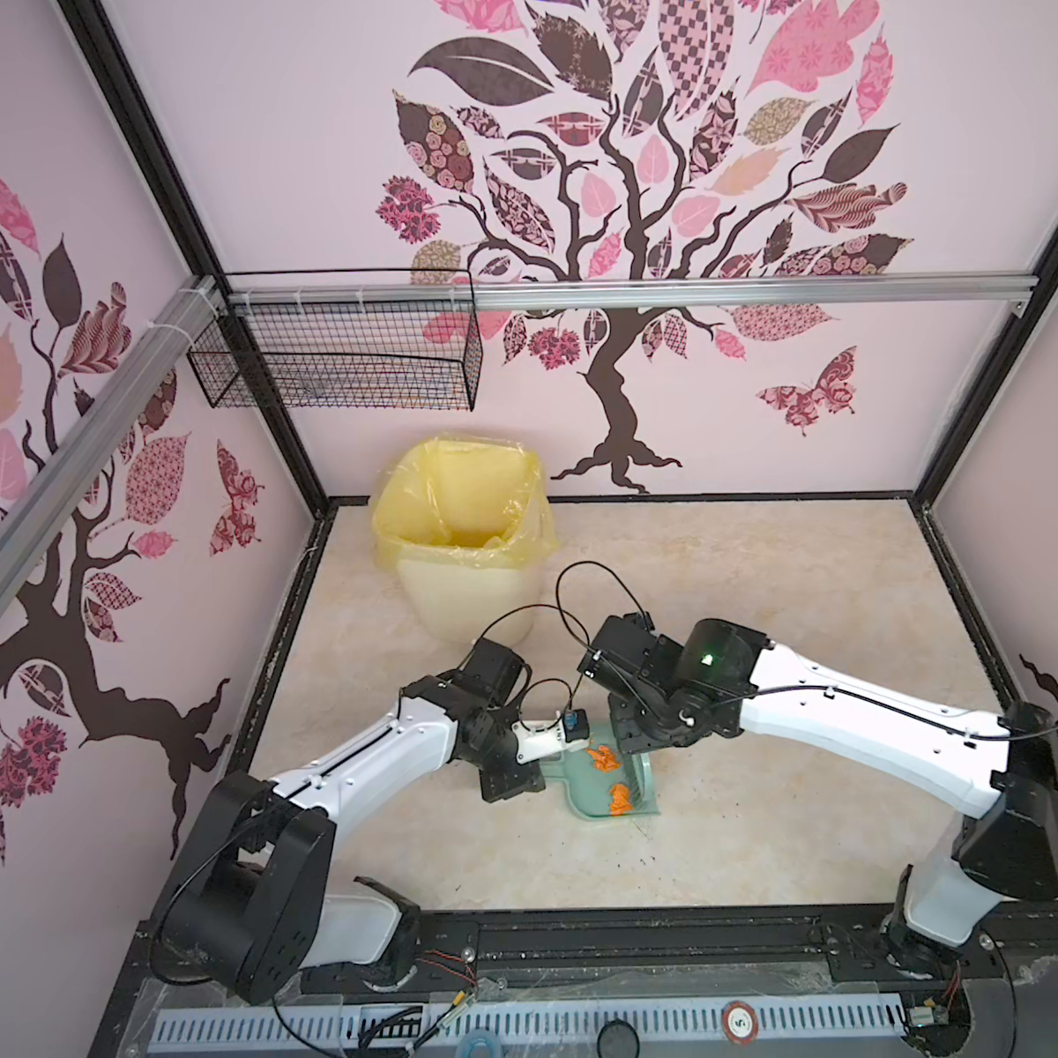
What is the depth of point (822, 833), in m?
0.851
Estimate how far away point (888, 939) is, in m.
0.685
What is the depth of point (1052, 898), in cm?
45.3
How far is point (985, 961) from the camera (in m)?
0.752
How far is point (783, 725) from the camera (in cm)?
49.4
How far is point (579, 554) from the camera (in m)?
1.153
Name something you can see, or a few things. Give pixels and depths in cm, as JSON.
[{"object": "yellow bin liner bag", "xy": [441, 500], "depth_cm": 99.9}]
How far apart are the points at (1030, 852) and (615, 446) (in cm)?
90.6
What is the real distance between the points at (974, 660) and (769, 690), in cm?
70.4
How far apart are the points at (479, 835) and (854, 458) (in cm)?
93.1
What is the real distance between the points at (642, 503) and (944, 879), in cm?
79.9
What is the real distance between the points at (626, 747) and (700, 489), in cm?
71.0
